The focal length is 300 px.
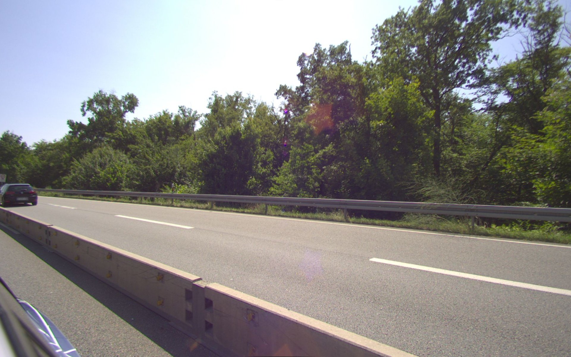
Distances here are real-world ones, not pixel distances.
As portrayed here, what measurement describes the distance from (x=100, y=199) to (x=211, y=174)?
1250 centimetres

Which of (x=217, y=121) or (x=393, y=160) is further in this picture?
(x=217, y=121)

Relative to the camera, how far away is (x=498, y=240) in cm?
702

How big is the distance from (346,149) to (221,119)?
976 inches

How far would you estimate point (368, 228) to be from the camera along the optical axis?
29.6ft

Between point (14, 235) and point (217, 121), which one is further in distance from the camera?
point (217, 121)

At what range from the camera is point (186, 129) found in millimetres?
44857

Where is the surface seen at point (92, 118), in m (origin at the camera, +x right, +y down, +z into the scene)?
(-37.02, -11.20, 58.16)

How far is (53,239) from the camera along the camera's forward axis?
6.25m

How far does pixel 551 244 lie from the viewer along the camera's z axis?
262 inches

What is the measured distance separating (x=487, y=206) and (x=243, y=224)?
726cm

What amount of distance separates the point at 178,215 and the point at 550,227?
1451cm

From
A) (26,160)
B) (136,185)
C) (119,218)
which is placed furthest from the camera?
(26,160)

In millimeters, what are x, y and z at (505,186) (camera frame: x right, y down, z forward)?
(18631, 771, 24632)

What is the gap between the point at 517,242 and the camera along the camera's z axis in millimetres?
6881

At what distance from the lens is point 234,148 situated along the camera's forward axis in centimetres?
2010

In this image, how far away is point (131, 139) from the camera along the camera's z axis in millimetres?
45138

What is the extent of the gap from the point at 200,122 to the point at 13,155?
46941 millimetres

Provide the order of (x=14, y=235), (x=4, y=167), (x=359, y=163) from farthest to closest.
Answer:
(x=4, y=167) > (x=359, y=163) > (x=14, y=235)

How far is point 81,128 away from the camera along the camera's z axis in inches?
1985

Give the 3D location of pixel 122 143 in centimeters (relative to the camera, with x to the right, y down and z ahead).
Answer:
(-2394, -496, 4478)

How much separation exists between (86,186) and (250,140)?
868 inches

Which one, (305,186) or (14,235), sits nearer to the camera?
(14,235)
